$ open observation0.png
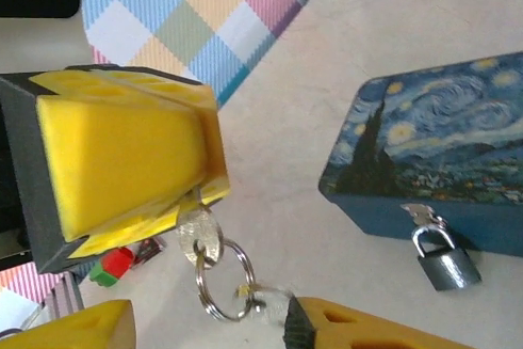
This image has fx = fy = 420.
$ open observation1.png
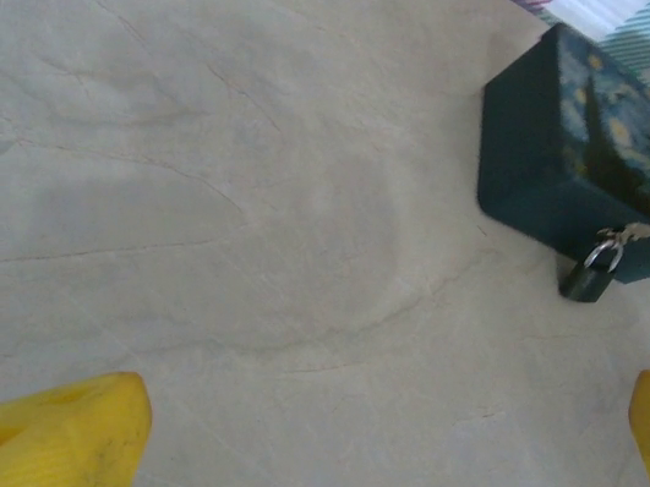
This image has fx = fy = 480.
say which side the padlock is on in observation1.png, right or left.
right
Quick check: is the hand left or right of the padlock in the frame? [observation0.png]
left
